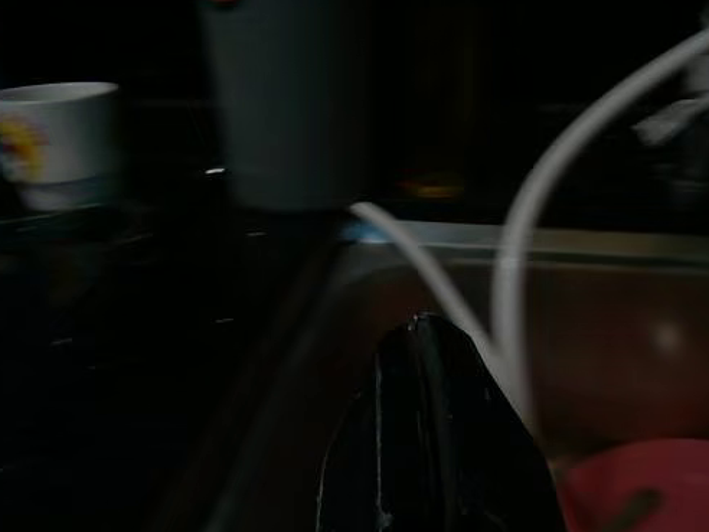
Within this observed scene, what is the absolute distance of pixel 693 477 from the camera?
0.419 meters

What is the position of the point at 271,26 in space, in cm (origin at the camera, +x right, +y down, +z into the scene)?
(-5.3, -15.2, 36.7)

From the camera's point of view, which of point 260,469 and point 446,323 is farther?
point 260,469

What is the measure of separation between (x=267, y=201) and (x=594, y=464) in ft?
1.071

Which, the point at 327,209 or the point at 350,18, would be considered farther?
the point at 327,209

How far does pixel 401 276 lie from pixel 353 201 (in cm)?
6.9

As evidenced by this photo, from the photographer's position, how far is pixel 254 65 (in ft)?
1.255

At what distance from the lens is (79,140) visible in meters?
0.429

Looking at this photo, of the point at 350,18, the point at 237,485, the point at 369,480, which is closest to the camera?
the point at 369,480

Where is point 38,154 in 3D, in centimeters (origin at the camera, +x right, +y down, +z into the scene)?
(-22.8, -8.0, 42.3)

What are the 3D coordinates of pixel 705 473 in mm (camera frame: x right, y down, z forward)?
(256, 151, 418)

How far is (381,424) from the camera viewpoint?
77 millimetres

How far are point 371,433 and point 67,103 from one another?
1.377 ft

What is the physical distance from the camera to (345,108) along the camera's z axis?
0.404 m

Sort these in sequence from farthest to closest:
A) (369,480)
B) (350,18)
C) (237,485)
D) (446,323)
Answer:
(350,18)
(237,485)
(446,323)
(369,480)

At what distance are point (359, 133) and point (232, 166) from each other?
0.100 metres

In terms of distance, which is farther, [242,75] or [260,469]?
[242,75]

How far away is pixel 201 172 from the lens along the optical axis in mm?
510

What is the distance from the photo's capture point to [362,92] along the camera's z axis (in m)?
0.408

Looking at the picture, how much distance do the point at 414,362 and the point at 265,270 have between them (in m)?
0.272

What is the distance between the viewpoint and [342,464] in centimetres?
7.5

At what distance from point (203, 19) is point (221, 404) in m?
0.272

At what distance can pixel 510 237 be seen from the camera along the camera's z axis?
0.279 meters
